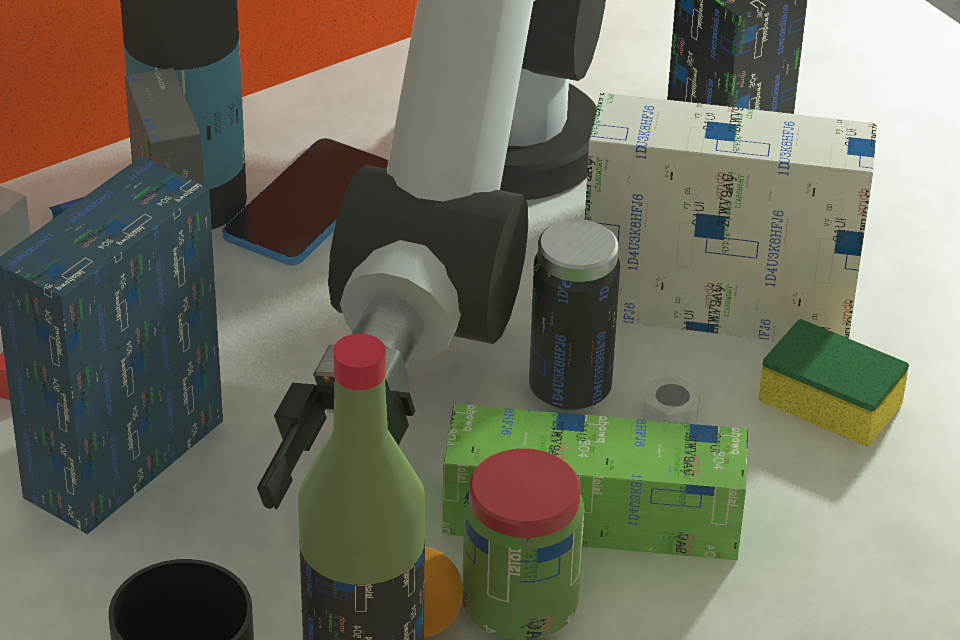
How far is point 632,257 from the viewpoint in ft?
6.26

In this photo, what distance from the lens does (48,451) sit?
5.694 feet

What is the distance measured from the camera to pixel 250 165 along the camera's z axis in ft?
6.87

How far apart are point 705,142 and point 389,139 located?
1.202ft

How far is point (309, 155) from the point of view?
2093 millimetres

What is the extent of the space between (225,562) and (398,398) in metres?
0.17

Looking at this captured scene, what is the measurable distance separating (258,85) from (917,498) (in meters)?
0.82

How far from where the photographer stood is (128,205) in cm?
170.2

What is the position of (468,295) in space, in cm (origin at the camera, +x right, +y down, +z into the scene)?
(-0.8, -1.7, 178.7)

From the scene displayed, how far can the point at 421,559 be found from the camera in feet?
5.08

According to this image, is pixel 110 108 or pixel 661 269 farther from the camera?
pixel 110 108

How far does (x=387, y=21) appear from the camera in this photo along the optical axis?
7.853 ft

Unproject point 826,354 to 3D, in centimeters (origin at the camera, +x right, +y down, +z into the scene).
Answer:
(25.2, 2.5, 186.4)

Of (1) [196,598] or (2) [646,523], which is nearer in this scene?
(1) [196,598]

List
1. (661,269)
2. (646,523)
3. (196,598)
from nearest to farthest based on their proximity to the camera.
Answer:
(196,598)
(646,523)
(661,269)

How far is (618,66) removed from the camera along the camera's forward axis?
7.267 feet

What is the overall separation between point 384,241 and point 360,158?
1.010 ft
